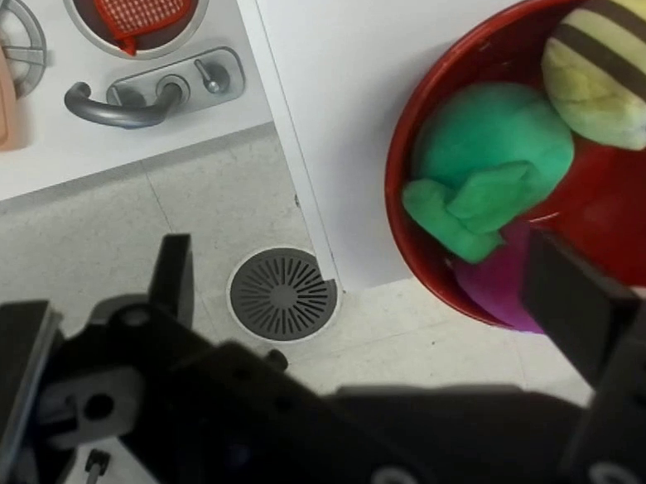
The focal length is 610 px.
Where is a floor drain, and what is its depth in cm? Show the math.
Location: (284, 297)
Edge pixels: (251, 255), (311, 335)
Apparent span = √((311 − 251)² + (335 − 255)²) = 100 px
Actual span ≈ 22.7 cm
Distance = focal length × actual span ÷ apparent span = 610 × 22.7 ÷ 100 = 138.5 cm
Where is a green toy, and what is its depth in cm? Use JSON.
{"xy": [495, 132], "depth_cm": 25.4}
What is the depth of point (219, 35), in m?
0.67
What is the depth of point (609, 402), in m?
0.08
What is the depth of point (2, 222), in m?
1.26
